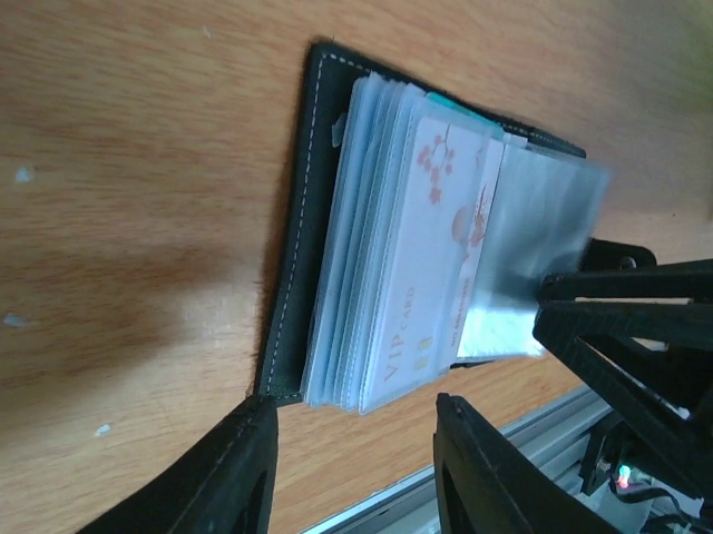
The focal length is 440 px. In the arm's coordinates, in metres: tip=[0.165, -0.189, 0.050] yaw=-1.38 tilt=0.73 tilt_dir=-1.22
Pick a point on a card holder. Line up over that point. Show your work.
Card holder: pixel (332, 69)
Where the gripper would land: (265, 347)
Error right in the picture ≈ 0.024 m
Error up in the picture ≈ 0.073 m
Picture right, in the arm's axes = (cos(yaw), sin(yaw)) = (cos(-1.38), sin(-1.38)) = (0.190, -0.982)
Picture up, in the arm's axes = (-sin(yaw), cos(yaw)) = (0.982, 0.190)
Move = error right * picture right + error up * picture up = 0.024 * (0.190, -0.982) + 0.073 * (0.982, 0.190) = (0.076, -0.010) m
New position = tip + move = (0.165, -0.189) + (0.076, -0.010) = (0.241, -0.199) m
Length of the move = sqrt(0.076^2 + (-0.010)^2) = 0.077 m
Already lined up (within 0.02 m)? 0.077 >= 0.02, so no
